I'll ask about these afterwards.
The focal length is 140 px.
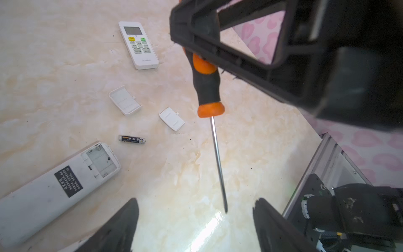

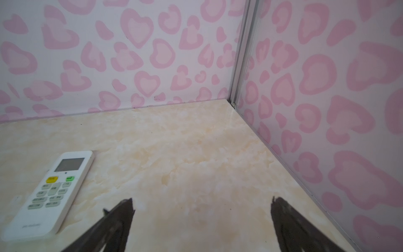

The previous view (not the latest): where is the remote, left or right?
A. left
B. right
A
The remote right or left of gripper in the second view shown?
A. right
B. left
B
